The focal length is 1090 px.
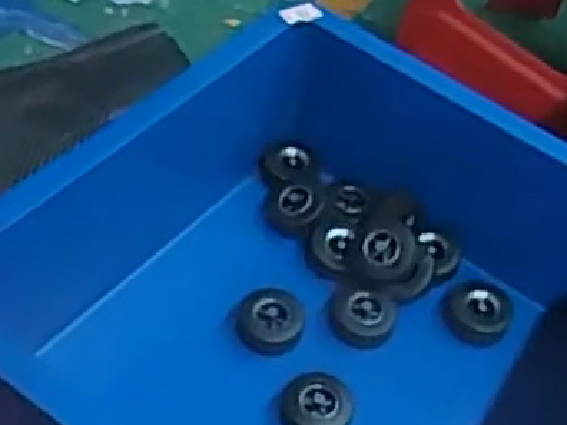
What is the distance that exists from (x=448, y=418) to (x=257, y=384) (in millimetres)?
108

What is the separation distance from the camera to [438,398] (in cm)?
61.6

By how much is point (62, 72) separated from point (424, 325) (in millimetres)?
259

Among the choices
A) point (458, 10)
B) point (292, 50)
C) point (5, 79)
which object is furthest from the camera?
point (458, 10)

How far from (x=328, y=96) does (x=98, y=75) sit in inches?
5.68

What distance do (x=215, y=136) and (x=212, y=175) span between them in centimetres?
2.5

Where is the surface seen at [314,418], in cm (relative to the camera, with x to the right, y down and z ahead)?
(1.6, 10.9, 58.0)

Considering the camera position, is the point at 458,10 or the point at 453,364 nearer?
the point at 453,364

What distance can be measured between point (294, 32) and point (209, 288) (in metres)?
0.17

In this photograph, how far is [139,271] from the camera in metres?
0.66

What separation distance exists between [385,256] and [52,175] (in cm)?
20.6

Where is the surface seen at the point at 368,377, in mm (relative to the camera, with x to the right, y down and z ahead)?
(48, 93, 618)

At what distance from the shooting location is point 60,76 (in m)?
0.63

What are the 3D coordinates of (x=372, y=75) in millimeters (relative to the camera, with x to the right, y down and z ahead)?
(54, -84, 657)

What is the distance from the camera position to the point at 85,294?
651mm

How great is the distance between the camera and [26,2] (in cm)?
160.9

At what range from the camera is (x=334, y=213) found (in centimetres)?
68.2

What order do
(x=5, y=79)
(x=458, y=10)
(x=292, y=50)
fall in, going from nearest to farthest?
1. (x=5, y=79)
2. (x=292, y=50)
3. (x=458, y=10)

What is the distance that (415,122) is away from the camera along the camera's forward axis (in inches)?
26.11

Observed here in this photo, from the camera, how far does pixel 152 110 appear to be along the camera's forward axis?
577 mm

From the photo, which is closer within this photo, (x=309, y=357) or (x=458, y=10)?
(x=309, y=357)

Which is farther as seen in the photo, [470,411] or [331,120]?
[331,120]

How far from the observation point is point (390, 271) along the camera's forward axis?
2.103ft
